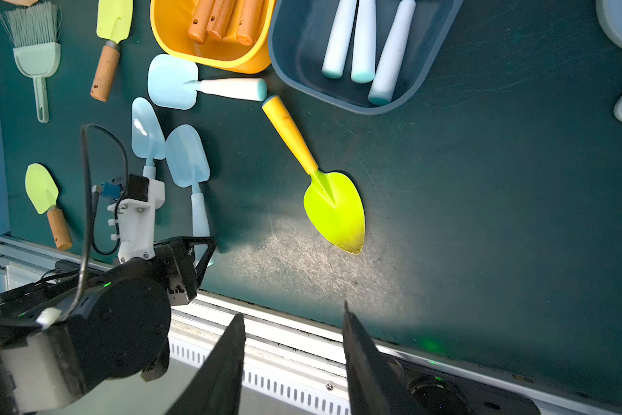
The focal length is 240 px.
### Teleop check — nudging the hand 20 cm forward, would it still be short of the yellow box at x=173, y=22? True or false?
True

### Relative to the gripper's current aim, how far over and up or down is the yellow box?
Depth aside, aligning with the yellow box needs a move of 15.7 cm to the left and 14.2 cm up.

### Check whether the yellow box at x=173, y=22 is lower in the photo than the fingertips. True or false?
False.

